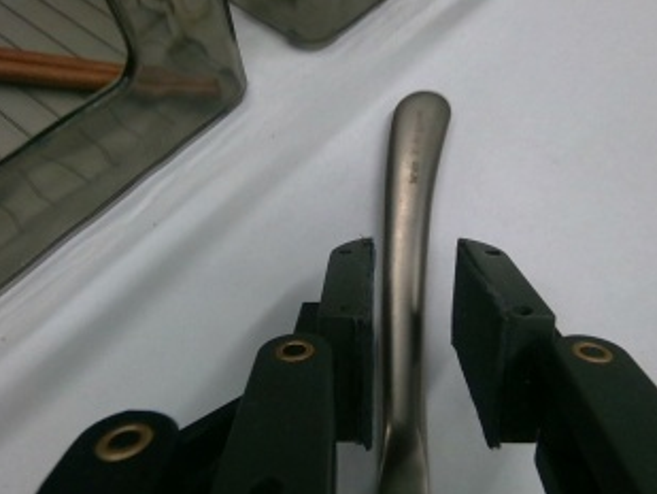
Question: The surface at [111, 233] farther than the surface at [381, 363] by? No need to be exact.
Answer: 0.03 metres.

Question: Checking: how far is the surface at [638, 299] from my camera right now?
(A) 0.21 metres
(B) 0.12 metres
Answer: (B) 0.12 metres

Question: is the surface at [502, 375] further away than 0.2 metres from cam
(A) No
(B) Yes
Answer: (A) No

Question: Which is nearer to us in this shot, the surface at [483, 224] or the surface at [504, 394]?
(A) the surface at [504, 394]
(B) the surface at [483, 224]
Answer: (A) the surface at [504, 394]

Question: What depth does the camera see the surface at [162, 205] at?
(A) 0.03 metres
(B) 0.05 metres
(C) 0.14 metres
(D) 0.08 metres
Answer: (C) 0.14 metres

